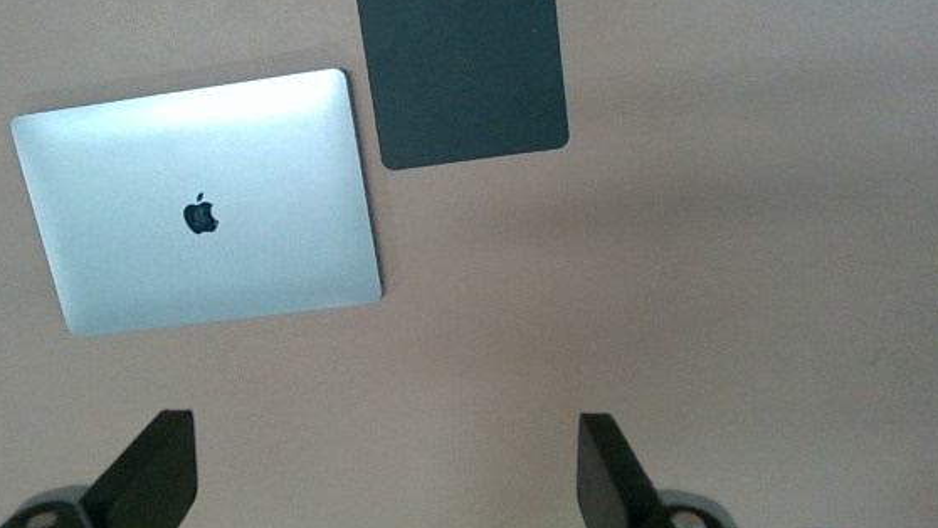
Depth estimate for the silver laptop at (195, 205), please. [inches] 23.0 inches
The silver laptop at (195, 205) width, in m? 0.210 metres
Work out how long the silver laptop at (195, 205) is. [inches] 12.0 inches
